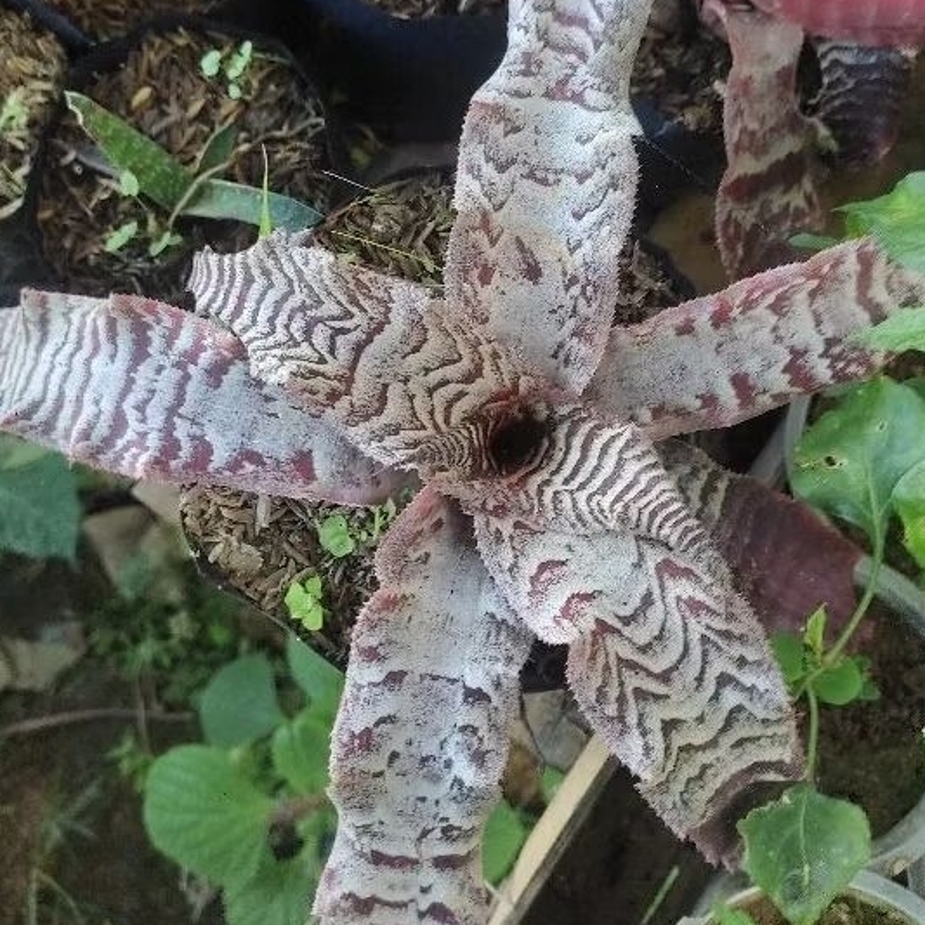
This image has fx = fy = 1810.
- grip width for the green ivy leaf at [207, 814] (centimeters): 5.7
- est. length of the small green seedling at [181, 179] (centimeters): 11.2
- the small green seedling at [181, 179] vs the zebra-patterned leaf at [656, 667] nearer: zebra-patterned leaf
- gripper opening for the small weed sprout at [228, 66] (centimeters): 1.9
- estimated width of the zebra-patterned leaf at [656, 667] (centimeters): 5.9
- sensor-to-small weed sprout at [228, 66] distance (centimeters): 75.4
